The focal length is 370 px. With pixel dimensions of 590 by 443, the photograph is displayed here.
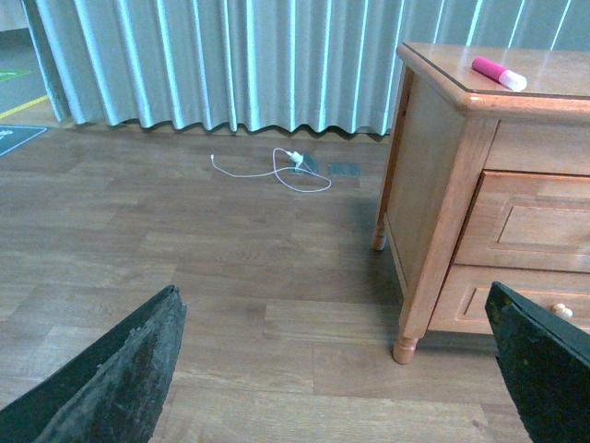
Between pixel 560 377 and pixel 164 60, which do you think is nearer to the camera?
pixel 560 377

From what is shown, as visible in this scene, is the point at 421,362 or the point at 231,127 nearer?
the point at 421,362

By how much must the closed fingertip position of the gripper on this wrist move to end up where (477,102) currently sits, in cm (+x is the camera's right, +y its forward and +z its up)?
(18.8, 29.4, 15.3)

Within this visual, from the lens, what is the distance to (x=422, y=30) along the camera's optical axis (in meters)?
1.382

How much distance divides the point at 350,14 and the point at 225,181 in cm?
80.0

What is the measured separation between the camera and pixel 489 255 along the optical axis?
1.719ft

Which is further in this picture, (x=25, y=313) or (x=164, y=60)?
(x=164, y=60)

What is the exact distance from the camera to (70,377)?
0.215 feet

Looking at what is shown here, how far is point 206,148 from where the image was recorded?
155.6cm

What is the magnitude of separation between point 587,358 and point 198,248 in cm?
97.1

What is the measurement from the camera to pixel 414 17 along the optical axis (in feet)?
4.493

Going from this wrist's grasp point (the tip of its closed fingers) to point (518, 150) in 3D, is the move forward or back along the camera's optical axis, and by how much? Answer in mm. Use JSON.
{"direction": "forward", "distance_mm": 335}

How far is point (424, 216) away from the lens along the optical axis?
1.869 ft

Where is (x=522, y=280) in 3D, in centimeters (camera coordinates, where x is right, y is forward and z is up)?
(34.0, 54.5, -7.9)

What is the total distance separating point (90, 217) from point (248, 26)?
89.5 cm

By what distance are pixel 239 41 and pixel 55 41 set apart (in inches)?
29.00

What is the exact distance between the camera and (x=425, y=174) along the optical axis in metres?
0.576

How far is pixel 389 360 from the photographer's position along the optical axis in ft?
2.335

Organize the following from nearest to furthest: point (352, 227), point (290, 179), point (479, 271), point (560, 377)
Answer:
point (560, 377), point (479, 271), point (352, 227), point (290, 179)

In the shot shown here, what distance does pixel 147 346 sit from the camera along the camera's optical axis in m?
0.081

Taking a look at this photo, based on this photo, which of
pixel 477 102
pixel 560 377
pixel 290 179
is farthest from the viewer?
pixel 290 179

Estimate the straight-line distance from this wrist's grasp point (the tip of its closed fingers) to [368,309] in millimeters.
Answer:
759

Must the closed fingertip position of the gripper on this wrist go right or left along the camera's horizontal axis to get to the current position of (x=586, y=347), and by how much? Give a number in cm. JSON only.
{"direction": "right", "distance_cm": 4.9}

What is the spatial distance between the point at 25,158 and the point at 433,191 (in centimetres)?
154.9

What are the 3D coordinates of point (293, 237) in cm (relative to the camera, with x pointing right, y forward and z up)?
(-0.3, 104.2, -3.0)

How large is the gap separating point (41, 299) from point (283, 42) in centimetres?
120.6

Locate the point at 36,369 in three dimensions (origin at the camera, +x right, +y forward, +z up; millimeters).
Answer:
(-478, 674, -264)
